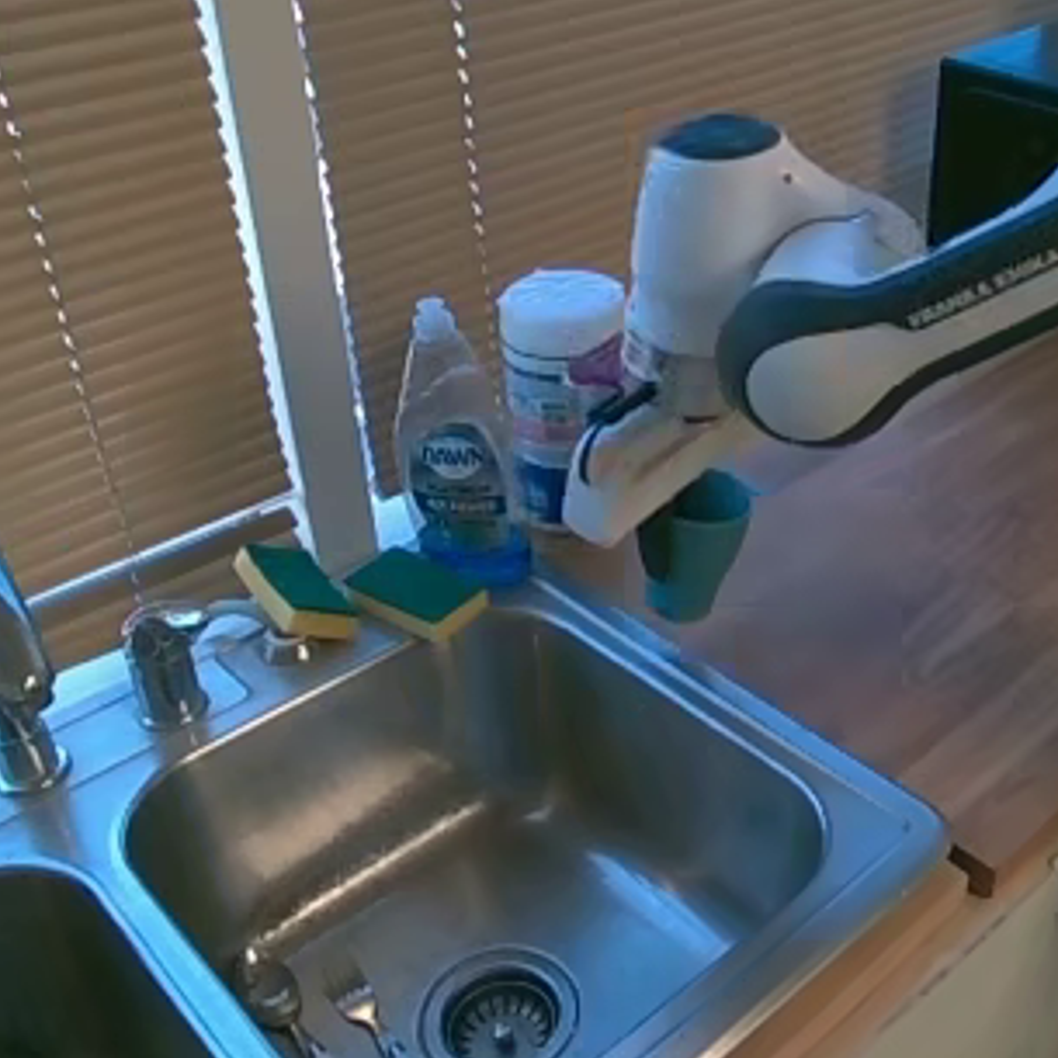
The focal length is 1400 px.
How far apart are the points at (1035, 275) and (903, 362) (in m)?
0.080
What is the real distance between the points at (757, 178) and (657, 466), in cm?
20.6
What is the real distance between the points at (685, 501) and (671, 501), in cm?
2.2
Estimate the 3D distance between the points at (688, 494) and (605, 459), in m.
0.132
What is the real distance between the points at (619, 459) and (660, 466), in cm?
5.4
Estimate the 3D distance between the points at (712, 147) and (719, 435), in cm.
23.1
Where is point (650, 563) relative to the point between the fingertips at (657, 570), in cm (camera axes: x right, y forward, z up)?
-0.5, -1.3, 0.6
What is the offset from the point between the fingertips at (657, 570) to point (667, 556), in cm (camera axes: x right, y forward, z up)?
0.8, -2.5, 1.2
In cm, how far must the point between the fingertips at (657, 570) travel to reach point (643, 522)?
5.6
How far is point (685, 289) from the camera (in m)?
0.823
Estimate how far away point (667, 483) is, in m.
0.922
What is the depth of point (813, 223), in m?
0.808
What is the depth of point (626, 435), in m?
0.862
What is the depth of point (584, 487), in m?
0.871
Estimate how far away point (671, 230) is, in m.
0.807
